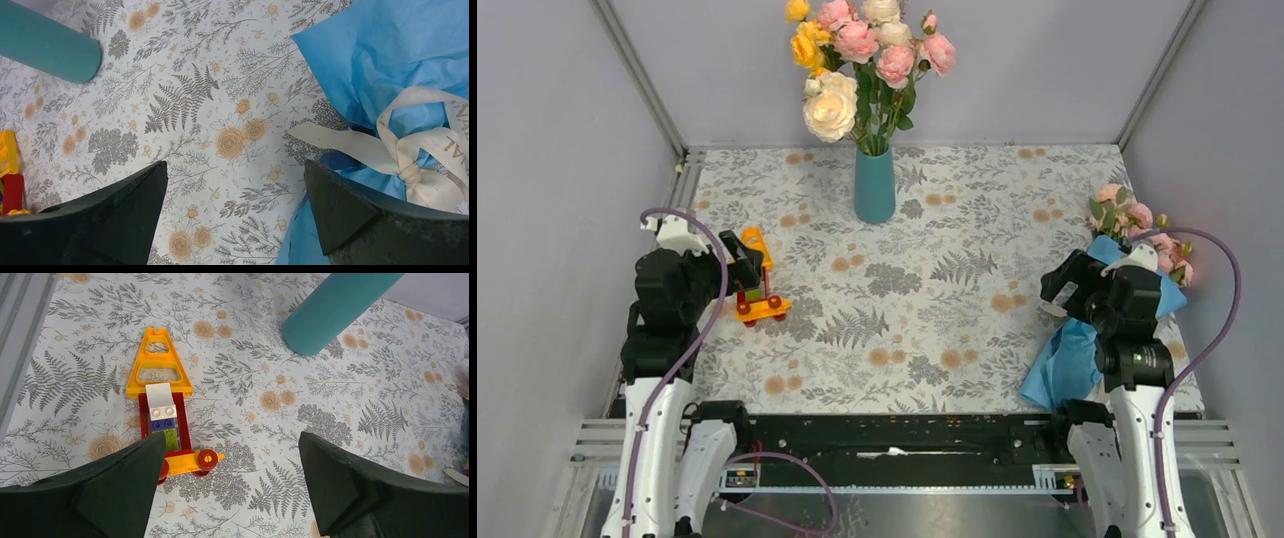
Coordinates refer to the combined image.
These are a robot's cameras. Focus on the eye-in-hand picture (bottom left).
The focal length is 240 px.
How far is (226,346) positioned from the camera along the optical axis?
1.473ft

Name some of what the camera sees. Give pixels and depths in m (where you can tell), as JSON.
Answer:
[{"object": "vase", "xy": [332, 311], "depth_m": 0.391}, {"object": "toy", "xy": [164, 419]}]

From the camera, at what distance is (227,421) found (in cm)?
40.3

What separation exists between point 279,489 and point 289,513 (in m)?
0.041

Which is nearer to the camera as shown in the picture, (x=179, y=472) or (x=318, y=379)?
(x=179, y=472)

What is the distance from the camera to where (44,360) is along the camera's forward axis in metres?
0.341

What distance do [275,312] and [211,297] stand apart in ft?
0.471

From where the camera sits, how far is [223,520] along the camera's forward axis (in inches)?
13.90

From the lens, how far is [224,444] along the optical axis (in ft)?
1.277

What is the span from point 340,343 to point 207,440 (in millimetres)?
395

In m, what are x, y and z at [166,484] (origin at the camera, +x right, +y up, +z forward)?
(-0.100, -0.110, 0.343)

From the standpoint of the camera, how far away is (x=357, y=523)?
0.080 meters

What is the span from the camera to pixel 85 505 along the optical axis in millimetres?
71

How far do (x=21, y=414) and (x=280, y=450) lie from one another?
1.266 ft

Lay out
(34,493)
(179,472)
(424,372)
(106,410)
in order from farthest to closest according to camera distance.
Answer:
(424,372)
(106,410)
(179,472)
(34,493)

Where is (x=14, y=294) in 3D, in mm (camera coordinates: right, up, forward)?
(-336, 175, 360)

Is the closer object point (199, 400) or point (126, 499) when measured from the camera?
point (126, 499)

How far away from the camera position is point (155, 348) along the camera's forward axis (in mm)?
401
